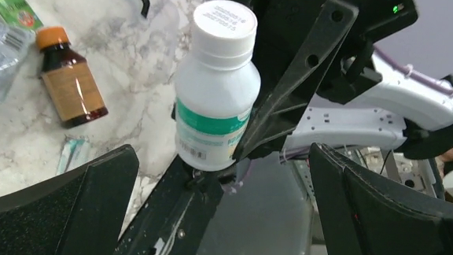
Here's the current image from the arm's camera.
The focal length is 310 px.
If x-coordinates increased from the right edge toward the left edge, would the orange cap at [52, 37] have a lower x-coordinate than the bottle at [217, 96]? no
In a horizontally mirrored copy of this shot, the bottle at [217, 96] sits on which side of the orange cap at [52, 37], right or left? left
